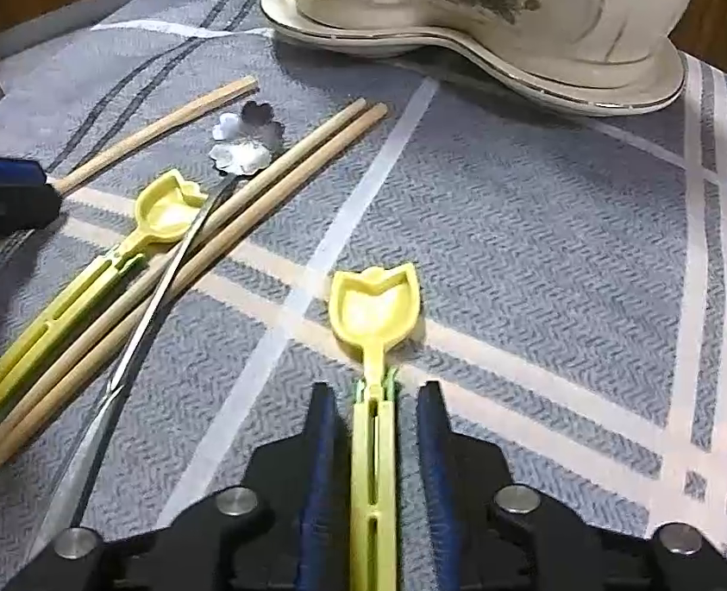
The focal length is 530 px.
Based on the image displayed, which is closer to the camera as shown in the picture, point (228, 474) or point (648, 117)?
point (228, 474)

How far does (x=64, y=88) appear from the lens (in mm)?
221

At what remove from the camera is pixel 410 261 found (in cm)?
15.7

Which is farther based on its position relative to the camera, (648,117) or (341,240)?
(648,117)

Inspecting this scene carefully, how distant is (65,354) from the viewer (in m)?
0.140

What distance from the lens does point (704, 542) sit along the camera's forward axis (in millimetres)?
65

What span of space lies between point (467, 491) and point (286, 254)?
0.098 meters

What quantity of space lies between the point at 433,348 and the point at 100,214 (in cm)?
12.6

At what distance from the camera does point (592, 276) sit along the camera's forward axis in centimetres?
15.1

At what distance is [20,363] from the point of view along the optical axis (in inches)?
5.44

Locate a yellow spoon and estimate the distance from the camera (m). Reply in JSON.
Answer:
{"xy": [375, 329], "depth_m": 0.142}

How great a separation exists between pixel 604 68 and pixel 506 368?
112mm

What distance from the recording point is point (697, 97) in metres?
0.198

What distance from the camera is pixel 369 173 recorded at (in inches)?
7.03

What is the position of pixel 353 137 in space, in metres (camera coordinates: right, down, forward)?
(-0.004, -0.057, 0.187)

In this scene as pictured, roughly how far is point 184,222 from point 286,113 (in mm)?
63

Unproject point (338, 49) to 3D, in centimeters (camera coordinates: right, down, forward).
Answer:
(-1.0, -10.0, 19.9)

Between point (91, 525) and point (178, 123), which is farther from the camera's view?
point (178, 123)
